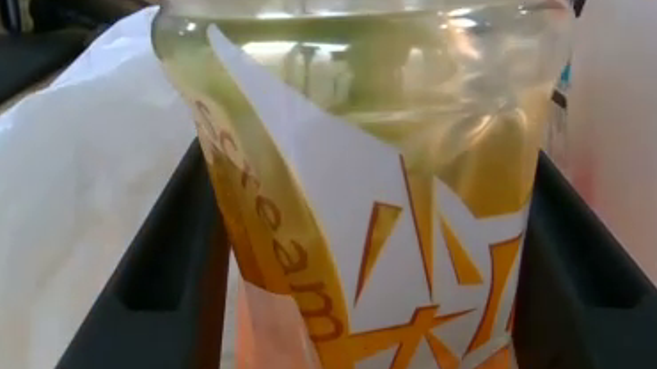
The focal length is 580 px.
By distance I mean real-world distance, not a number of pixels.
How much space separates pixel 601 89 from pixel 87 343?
99mm

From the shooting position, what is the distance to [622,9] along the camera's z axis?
103mm

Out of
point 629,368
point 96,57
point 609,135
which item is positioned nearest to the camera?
point 629,368

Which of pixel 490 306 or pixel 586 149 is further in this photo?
pixel 586 149

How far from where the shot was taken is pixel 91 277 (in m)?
0.207

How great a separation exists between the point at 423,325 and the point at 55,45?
0.601 meters

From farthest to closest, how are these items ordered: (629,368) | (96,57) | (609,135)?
(96,57) > (609,135) > (629,368)

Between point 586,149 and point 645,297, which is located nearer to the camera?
point 645,297

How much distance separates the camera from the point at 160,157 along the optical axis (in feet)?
0.694

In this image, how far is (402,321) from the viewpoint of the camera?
0.085m

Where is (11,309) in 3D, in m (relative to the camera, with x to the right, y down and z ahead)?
(-0.095, 0.037, 0.172)

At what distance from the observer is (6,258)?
0.170 meters

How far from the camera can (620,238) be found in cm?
12.5

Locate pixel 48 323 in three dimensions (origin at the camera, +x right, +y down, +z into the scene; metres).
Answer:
(-0.090, 0.045, 0.186)

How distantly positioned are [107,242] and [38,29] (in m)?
0.546

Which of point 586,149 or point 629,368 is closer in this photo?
point 629,368

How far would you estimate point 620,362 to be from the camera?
7.3 centimetres

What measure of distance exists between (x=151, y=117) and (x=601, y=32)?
14.8 cm

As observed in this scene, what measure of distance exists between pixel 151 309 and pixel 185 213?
0.065 feet

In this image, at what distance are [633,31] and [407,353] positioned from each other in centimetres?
6.9

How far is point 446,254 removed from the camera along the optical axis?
82 millimetres

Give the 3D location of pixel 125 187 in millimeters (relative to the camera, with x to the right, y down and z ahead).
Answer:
(-73, 1, 206)

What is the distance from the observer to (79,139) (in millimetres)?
183
